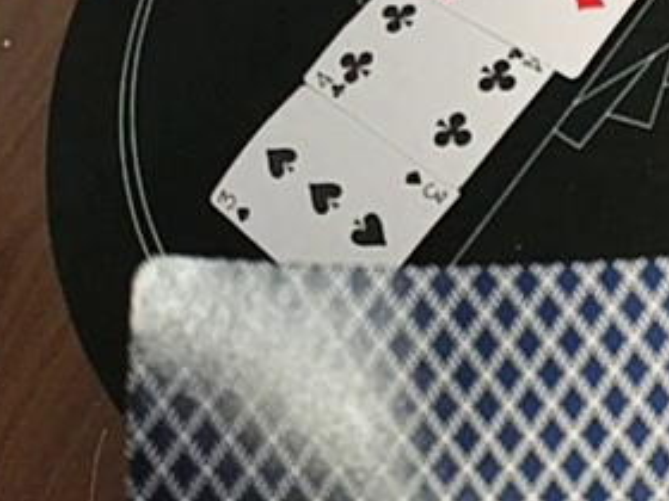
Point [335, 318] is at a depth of 7.3 cm.
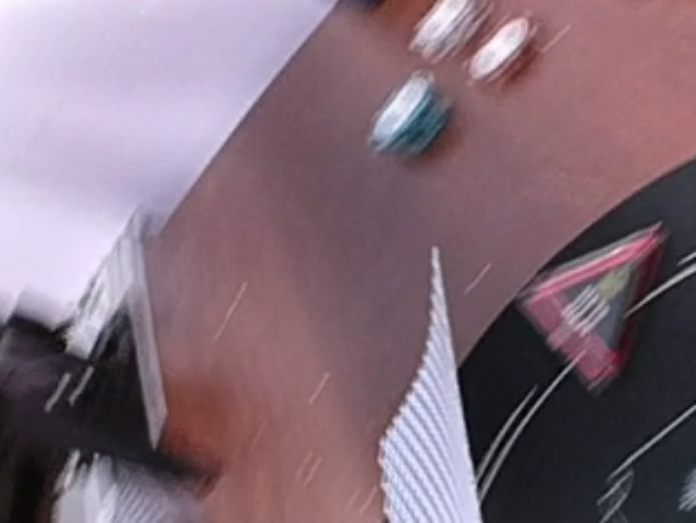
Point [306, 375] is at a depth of 46.7 cm.
